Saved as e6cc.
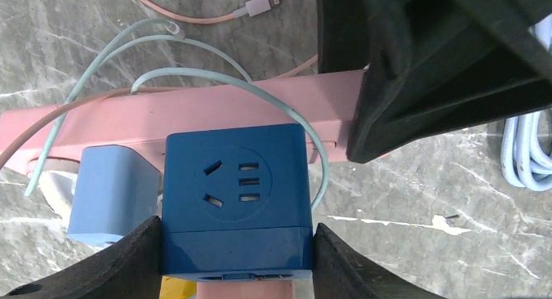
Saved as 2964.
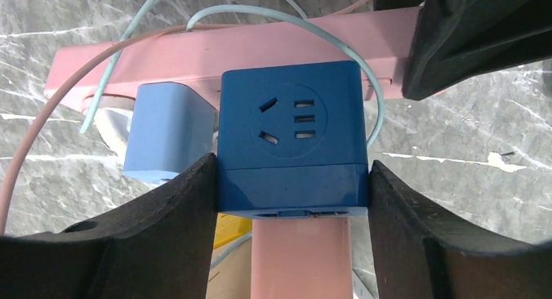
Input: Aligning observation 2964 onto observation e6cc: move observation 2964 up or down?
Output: down
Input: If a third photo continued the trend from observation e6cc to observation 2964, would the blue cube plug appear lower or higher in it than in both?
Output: higher
